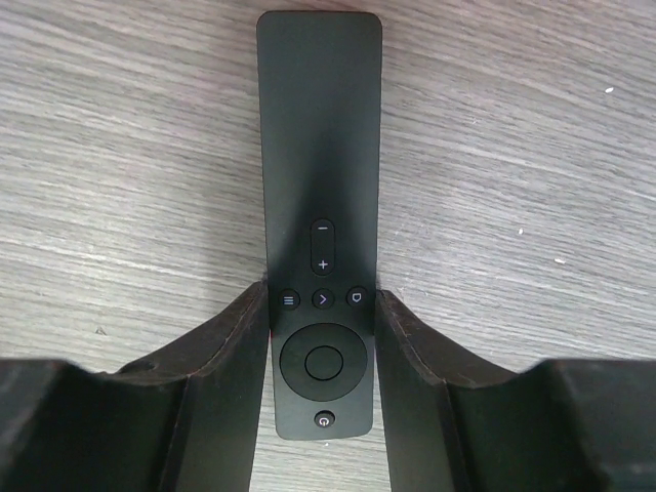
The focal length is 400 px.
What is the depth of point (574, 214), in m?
0.152
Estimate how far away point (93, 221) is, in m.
0.139
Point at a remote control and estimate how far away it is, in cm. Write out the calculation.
Location: (320, 58)
Edges: (265, 225), (376, 225)
Size in pixels = 376 - 265 = 111 px
Actual size ≈ 3.6 cm
Distance from the camera = focal length × actual size / size in pixels = 400 × 3.6 / 111 = 13.0 cm
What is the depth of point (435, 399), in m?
0.055
